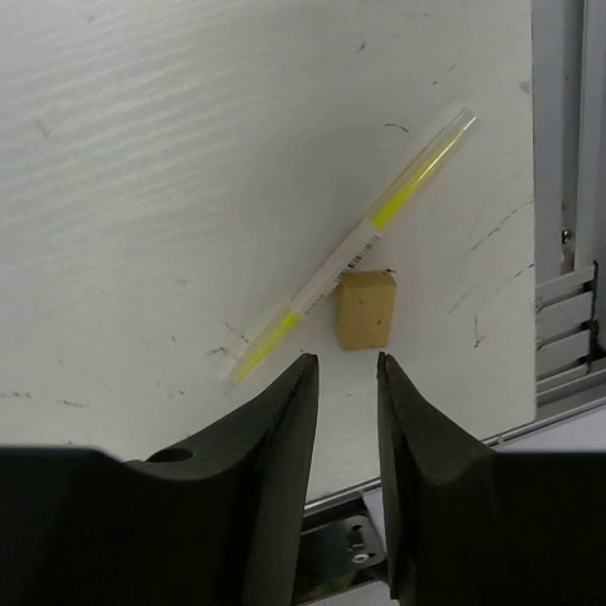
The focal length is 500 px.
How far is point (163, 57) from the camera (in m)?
0.145
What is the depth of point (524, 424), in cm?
30.8
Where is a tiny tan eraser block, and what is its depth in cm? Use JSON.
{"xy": [365, 308], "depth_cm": 20.5}
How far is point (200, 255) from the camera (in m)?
0.185
